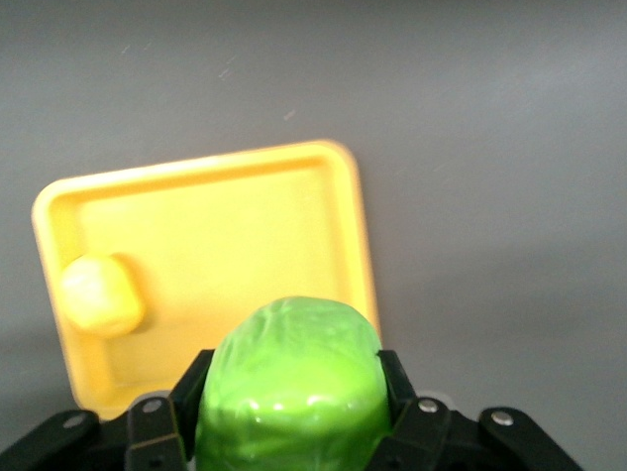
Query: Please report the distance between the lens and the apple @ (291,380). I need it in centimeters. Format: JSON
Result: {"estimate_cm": 11.5}
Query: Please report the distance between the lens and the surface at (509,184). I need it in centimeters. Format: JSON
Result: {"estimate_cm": 42.5}
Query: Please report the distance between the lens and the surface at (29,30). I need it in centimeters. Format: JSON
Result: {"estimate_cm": 39.7}
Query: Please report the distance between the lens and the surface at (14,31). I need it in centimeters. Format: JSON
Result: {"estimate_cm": 39.7}
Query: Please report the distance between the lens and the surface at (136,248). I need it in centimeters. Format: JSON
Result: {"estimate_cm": 42.4}
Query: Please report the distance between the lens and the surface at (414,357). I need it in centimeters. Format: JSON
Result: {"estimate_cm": 44.6}
